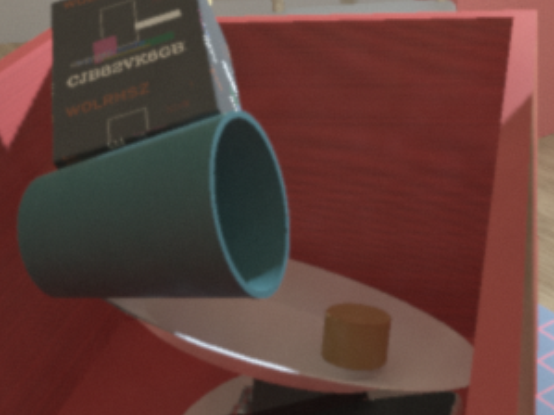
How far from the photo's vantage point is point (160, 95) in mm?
471

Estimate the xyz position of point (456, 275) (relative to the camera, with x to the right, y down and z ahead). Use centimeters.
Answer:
(11.6, 4.3, 65.0)

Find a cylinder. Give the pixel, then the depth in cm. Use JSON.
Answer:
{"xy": [356, 336], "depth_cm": 50.6}

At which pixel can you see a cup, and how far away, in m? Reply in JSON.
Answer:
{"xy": [162, 217], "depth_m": 0.399}

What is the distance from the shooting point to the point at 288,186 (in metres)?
0.651

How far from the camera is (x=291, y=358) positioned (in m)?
0.508

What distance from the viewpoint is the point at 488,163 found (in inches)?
24.01

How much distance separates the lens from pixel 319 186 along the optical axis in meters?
0.645

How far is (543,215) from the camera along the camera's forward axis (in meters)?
2.277

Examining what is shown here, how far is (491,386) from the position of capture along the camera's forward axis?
0.265m

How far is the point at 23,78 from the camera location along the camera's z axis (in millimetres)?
583
